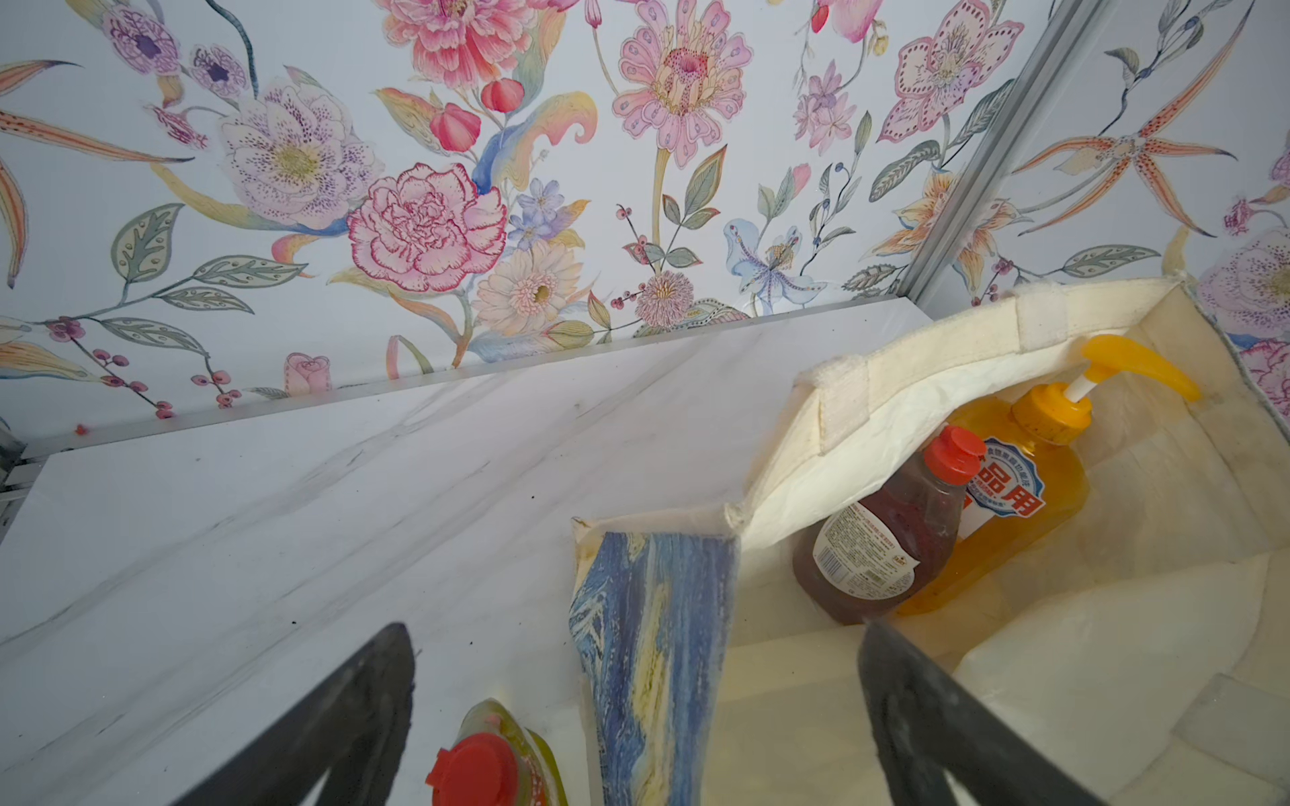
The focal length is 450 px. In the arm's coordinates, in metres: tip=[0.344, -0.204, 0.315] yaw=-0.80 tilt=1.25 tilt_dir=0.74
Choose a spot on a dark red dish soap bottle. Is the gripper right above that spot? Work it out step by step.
Dark red dish soap bottle: pixel (867, 558)
Where the gripper would land: (590, 805)
Offset right in the image: about 0.192 m
Offset up in the image: about 0.124 m
Image right, in the arm's axes = (cos(yaw), sin(yaw)) = (cos(-0.80), sin(-0.80)) = (0.697, -0.717)
Image up, in the arm's axes = (-sin(yaw), cos(yaw)) = (0.717, 0.697)
Move = offset right * image right + offset up * image up = 0.192 * (0.697, -0.717) + 0.124 * (0.717, 0.697) = (0.223, -0.051) m
Target = tip + move = (0.344, -0.204) + (0.223, -0.051) = (0.567, -0.255) m
Length of the move = sqrt(0.223^2 + (-0.051)^2) = 0.229 m
Lined up (within 0.02 m)? 0.229 >= 0.02, so no
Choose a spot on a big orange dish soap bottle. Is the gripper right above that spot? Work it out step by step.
Big orange dish soap bottle: pixel (1028, 491)
Where the gripper would land: (590, 805)
Offset right in the image: about 0.255 m
Offset up in the image: about 0.126 m
Image right, in the arm's axes = (cos(yaw), sin(yaw)) = (cos(-0.80), sin(-0.80)) = (0.697, -0.717)
Image up, in the arm's axes = (-sin(yaw), cos(yaw)) = (0.717, 0.697)
Move = offset right * image right + offset up * image up = 0.255 * (0.697, -0.717) + 0.126 * (0.717, 0.697) = (0.268, -0.095) m
Target = tip + move = (0.344, -0.204) + (0.268, -0.095) = (0.612, -0.299) m
Length of the move = sqrt(0.268^2 + (-0.095)^2) = 0.284 m
Lined up (within 0.02 m)? 0.284 >= 0.02, so no
